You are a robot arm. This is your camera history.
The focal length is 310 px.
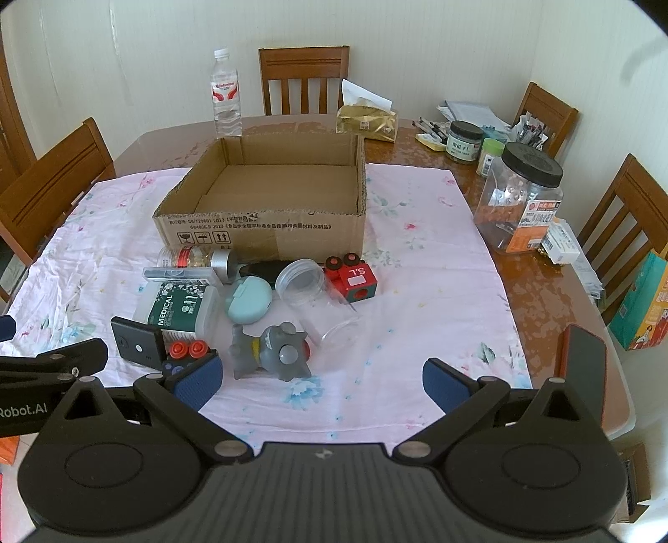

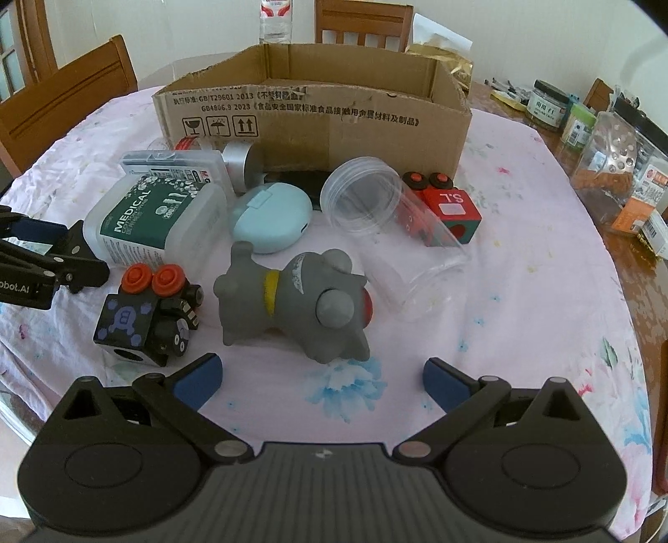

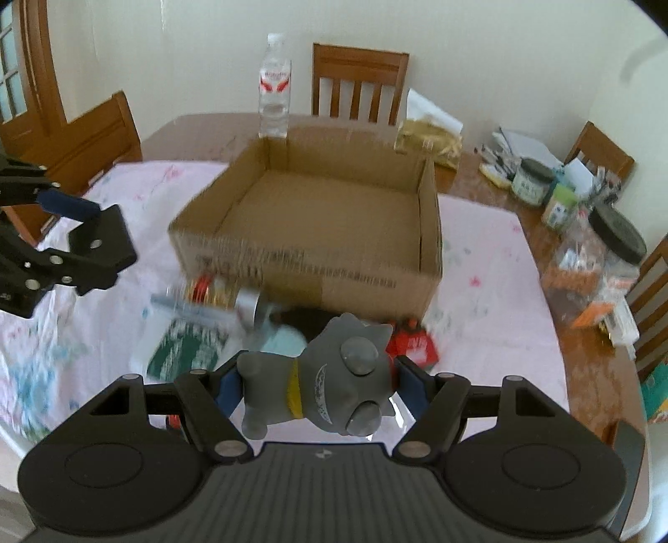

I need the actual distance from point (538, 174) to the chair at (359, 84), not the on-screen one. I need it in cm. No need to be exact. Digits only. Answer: 93
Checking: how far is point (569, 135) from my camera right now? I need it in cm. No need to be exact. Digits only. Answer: 101
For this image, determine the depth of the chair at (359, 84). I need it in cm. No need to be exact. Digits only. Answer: 107
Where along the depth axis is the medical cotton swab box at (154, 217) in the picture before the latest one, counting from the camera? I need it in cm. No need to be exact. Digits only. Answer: 15
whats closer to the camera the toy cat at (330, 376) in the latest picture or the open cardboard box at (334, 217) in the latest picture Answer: toy cat
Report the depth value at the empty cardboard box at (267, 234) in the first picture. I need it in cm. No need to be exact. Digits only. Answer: 34
